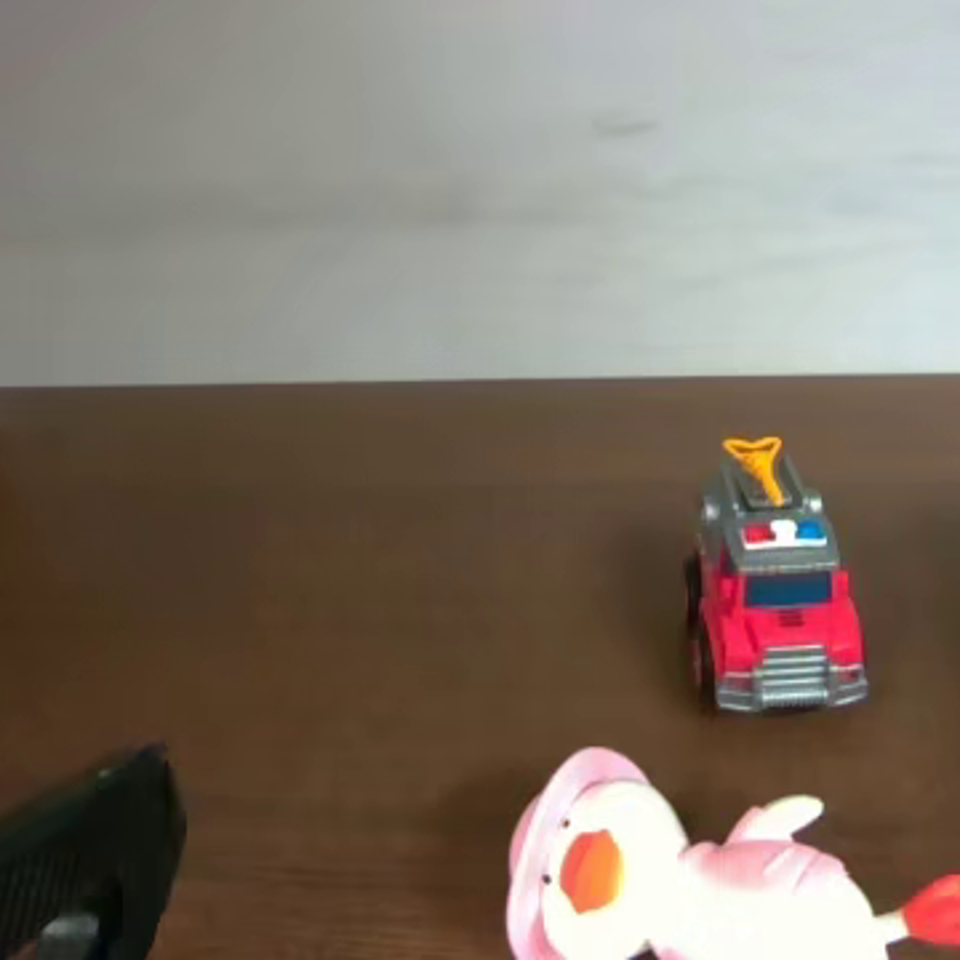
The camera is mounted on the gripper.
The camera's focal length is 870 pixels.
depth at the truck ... 12.8 inches
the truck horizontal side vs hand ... right
